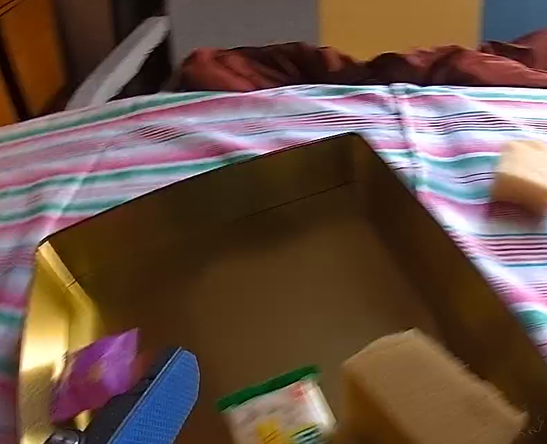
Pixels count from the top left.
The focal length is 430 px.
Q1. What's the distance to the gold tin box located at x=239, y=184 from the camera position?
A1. Around 33.0 centimeters.

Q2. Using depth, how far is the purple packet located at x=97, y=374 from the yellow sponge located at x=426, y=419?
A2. Around 18.8 centimeters.

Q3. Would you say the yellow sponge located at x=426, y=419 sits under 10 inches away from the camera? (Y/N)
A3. Y.

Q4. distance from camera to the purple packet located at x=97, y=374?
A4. Around 23.3 centimeters.

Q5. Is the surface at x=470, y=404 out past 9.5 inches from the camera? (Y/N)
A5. N.

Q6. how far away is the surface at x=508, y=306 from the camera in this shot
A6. Around 19.1 centimeters.

